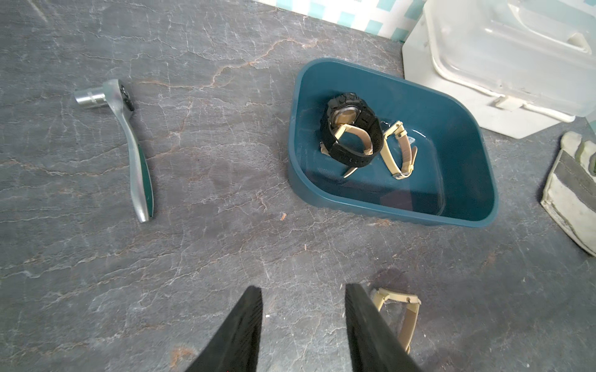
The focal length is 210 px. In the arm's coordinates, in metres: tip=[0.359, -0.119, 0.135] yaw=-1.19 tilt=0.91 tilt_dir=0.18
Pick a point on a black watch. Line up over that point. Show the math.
Black watch: pixel (348, 110)
Where the gripper would land: (269, 286)
Offset right in the image ≈ 0.080 m
Offset up in the image ≈ 0.184 m
Image right, in the arm's axes = (cos(yaw), sin(yaw)) = (cos(-1.19), sin(-1.19)) = (0.372, -0.928)
Image up, in the arm's axes = (-sin(yaw), cos(yaw)) = (0.928, 0.372)
Move = offset right × image right + offset up × image up = 0.080 × (0.372, -0.928) + 0.184 × (0.928, 0.372) = (0.201, -0.006) m
Target = tip + move = (0.359, -0.119) + (0.201, -0.006) = (0.560, -0.125) m
Length of the move = √(0.201² + (-0.006)²) = 0.201 m
Lined up to begin with (within 0.02 m)? 0.201 ≥ 0.02, so no
